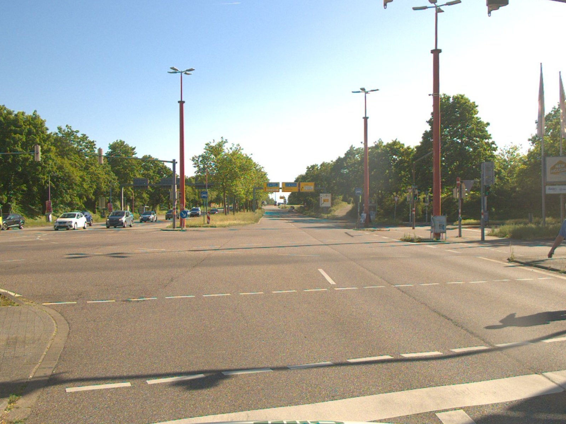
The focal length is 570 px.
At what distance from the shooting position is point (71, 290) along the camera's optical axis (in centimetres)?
1111

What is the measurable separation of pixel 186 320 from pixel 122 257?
11.2m

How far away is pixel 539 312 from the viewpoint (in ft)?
30.0

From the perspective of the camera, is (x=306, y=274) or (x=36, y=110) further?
(x=36, y=110)

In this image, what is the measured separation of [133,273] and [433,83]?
2352 centimetres

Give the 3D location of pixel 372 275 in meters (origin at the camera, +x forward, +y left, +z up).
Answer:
(14.01, -2.18, -1.47)

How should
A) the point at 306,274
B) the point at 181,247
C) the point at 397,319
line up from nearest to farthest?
the point at 397,319
the point at 306,274
the point at 181,247

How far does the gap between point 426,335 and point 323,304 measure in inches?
104

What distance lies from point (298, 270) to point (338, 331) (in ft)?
24.4

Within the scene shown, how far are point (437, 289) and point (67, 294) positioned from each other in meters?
7.26

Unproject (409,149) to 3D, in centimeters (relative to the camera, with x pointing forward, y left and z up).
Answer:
(7256, -1600, 757)

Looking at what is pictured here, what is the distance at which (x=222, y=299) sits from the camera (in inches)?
401

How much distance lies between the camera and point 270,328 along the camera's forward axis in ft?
25.4

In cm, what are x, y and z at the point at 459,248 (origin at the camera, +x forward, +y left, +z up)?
(2382, -728, -143)

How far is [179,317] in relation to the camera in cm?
840

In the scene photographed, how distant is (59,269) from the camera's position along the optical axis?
14764mm

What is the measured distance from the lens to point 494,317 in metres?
8.69

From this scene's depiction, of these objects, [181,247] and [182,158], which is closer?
[181,247]

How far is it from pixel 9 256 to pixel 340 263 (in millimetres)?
10949

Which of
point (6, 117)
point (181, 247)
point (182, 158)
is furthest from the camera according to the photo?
point (6, 117)

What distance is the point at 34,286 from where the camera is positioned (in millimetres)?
11651

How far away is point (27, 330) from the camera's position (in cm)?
736

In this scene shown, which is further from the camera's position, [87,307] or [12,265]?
[12,265]
